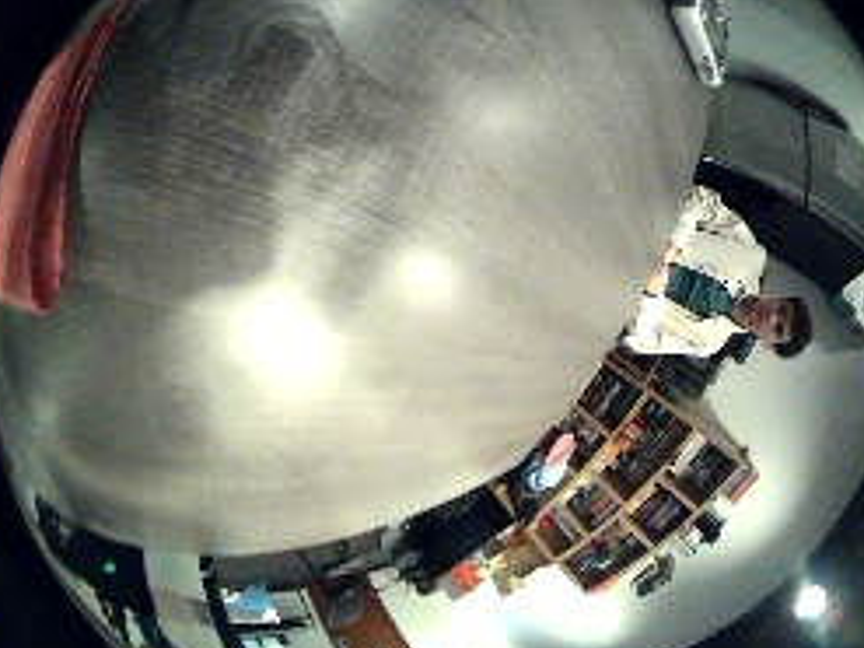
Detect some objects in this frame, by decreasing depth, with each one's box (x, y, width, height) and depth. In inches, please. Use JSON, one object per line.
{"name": "ceiling light", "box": [399, 252, 56, 53], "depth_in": 5.2}
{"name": "ceiling light", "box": [231, 287, 108, 109], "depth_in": 4.1}

